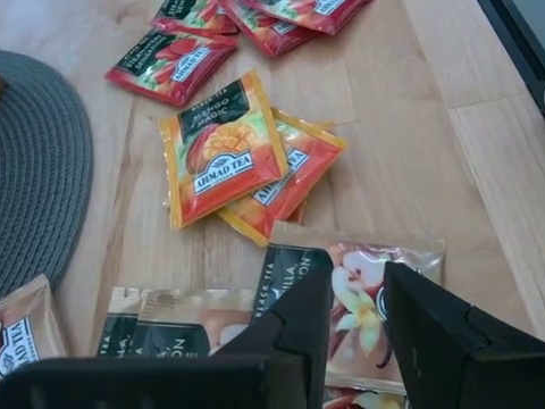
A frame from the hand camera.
how much do we shift the wrist sideways to center the fingers on the dark green label near column 165, row 340
Answer in mm. No need to be exact. Leave out the unit. Positive means right.

-76

What's the hand-relative offset to the orange tea packet near column 313, row 148 in mm? No need to be exact. Leave out the unit. Positive means right and up and forward.

-13, +22, +81

Relative to the hand, does the red strawberry packet near column 191, row 16 fall on the left or right?

left

To aim straight at the dark green label near column 165, row 340, how far up or down in the gripper's frame should the gripper travel in mm? No need to be exact. Leave out the unit. Positive means up.

-50

Along the viewing direction, how far away is the red strawberry packet near column 191, row 16 in mm? No need to be exact. Leave out the unit.

267

How much should the hand move up or down, in its own frame, to line up with the red strawberry packet near column 191, row 16 in mm? No need to be exact. Leave out the unit. Positive means up.

+96

Tell me how much farther the gripper must advance to line up with the dark green label near column 165, row 340. Answer in mm. No need to be exact. Leave out the unit.

30

